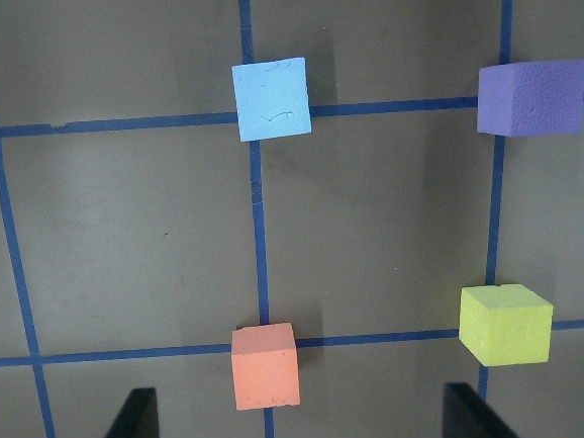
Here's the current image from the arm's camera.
Q1. Does the end effector need a leftward or rightward shift to align with the yellow cube at [505, 325]?
A1. Right

Q2. how far do the fingers have to go forward to get to the yellow cube at [505, 325]
Measure in millimetres. Roughly is fine.
A2. 267 mm

